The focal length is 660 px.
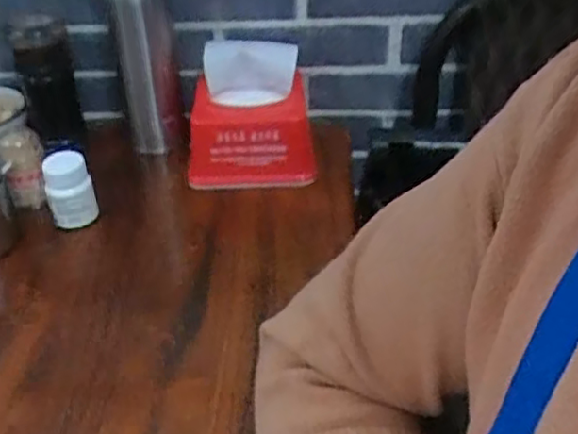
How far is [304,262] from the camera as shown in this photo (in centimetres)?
58.1

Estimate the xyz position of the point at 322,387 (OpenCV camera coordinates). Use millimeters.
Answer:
(18, 92, 358)

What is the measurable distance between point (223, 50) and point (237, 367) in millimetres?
331

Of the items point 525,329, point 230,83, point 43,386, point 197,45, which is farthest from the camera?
point 197,45

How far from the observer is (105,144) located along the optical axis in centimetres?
79.9

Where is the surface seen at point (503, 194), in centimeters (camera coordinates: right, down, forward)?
(8.9, -0.9, 28.1)

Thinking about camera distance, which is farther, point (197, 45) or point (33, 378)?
point (197, 45)

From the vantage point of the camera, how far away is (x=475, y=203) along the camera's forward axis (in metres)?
0.295

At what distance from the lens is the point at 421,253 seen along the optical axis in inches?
12.69

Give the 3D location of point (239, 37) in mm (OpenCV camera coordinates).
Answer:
(-51, -182, 670)

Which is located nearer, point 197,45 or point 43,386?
point 43,386

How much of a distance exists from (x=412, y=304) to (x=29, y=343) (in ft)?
1.024

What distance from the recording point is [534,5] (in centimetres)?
64.9

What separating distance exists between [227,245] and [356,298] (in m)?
0.260

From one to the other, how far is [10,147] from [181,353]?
0.863 feet

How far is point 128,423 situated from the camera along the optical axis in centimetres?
43.5

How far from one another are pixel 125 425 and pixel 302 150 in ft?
1.048

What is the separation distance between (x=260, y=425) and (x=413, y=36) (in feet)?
1.580

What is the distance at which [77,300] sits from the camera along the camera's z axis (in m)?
0.532

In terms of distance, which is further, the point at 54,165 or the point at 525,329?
the point at 54,165

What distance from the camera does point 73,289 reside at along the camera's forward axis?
21.28 inches

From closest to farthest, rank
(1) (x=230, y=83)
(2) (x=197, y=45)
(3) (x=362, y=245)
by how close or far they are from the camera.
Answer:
(3) (x=362, y=245)
(1) (x=230, y=83)
(2) (x=197, y=45)

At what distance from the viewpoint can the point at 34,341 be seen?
49.4cm
